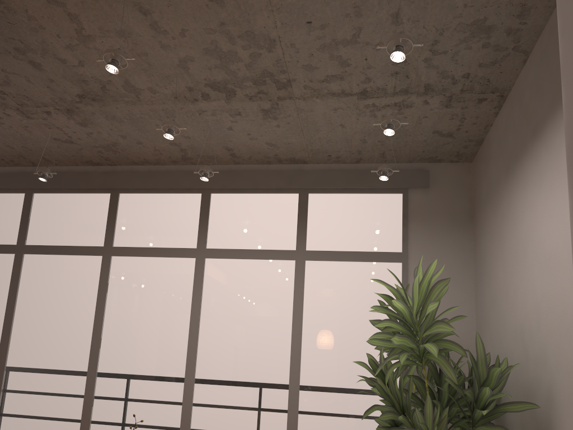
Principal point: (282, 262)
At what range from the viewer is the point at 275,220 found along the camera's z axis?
4.96 m

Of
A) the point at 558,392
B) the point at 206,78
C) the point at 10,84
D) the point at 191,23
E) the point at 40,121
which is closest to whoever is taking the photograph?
the point at 558,392

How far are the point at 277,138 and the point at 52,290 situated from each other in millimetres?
2847

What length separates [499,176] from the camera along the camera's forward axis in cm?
379

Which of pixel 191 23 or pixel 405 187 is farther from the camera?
pixel 405 187

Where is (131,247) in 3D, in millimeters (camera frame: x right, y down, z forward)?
(-1578, -159, 5140)

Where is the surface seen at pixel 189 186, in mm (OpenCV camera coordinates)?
(-973, -799, 5141)

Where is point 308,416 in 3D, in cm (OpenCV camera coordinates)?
(23, 141, 453)

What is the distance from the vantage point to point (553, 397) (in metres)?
2.63

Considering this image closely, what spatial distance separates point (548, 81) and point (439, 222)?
2.01 m

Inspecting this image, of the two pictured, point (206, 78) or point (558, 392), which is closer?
point (558, 392)

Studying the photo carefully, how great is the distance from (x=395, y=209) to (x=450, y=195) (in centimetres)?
53

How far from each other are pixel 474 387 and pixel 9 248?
4872 millimetres

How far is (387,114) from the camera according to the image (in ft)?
13.0

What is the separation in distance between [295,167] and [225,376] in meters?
2.19

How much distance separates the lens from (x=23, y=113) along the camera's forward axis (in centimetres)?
429

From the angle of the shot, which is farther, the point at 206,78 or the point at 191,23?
the point at 206,78

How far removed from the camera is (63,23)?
3.08m

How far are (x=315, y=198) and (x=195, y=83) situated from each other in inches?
68.7

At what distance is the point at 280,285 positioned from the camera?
15.8ft

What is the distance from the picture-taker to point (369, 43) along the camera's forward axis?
3112 mm

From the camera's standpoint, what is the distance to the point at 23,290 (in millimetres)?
5239

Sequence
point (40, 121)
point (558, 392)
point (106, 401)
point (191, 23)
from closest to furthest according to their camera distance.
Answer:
point (558, 392) < point (191, 23) < point (40, 121) < point (106, 401)
